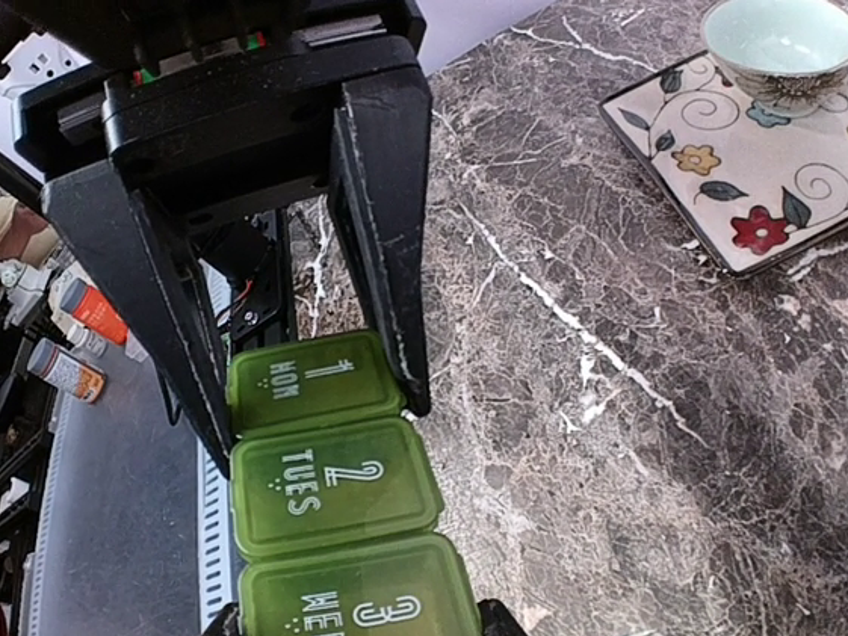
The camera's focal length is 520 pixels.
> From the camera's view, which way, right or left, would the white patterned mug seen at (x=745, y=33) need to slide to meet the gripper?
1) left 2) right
1
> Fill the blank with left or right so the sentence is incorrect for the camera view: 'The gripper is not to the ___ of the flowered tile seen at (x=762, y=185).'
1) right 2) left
2
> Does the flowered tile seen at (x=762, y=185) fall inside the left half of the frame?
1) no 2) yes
1
